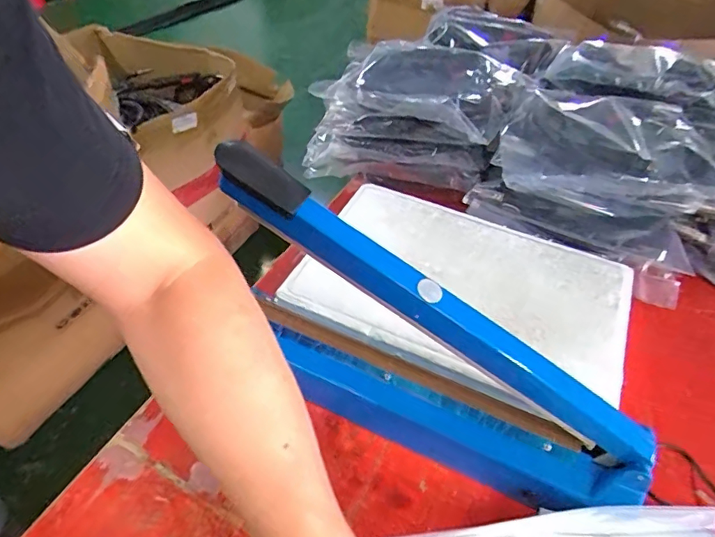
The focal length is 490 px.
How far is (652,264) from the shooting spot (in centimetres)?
73.7

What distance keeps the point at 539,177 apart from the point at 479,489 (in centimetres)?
41.0

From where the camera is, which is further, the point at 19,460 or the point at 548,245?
the point at 19,460

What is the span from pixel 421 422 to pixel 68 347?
86.6 cm

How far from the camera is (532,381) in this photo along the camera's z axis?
17.48 inches

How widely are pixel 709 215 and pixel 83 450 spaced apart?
1243mm

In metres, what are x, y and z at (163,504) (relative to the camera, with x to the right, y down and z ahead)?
(-0.198, 0.241, 0.504)

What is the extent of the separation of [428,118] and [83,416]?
37.13 inches

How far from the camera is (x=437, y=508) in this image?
523 mm

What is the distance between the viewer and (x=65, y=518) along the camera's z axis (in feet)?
1.621

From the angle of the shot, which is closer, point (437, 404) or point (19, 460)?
point (437, 404)

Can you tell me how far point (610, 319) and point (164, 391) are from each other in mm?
545

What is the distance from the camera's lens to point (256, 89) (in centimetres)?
189.8

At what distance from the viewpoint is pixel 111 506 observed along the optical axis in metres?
0.502

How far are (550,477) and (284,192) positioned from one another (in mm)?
372

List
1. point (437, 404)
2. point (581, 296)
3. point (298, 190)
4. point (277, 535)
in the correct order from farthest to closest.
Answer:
point (581, 296) > point (437, 404) > point (298, 190) > point (277, 535)

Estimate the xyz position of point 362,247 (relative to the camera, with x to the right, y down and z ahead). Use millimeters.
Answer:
(5, -18, 440)

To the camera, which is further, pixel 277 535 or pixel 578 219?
pixel 578 219

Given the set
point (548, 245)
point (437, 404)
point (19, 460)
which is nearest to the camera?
point (437, 404)

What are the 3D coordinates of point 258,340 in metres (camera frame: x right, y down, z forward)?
(-0.064, 0.047, 0.319)

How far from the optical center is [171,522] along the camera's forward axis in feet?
1.617

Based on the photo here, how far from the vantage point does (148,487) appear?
51.6 centimetres

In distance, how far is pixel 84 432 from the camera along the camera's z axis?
106.8cm
